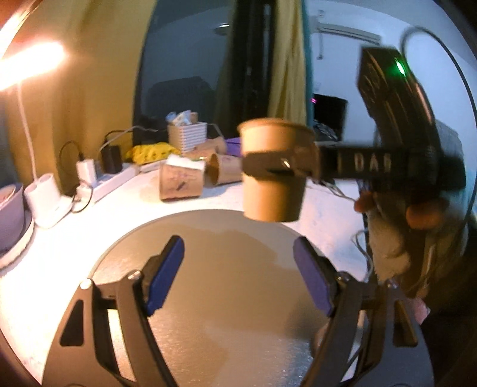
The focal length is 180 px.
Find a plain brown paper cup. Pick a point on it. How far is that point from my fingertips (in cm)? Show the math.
Where the fingertips would meet: pixel (237, 240), depth ≈ 13.1 cm
Plain brown paper cup: pixel (224, 168), depth ≈ 38.1 cm
Forward = object depth − fingertip depth = 38.1 − 13.1 = 25.0 cm
Right of the fingertips ≈ -2.7 cm
Down from the fingertips ≈ -8.5 cm
Straight-line distance = √(forward² + right² + down²) = √(25.0² + (-2.7)² + (-8.5)²) = 26.5 cm
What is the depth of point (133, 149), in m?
0.445
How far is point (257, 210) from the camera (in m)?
0.141
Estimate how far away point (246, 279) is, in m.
0.192
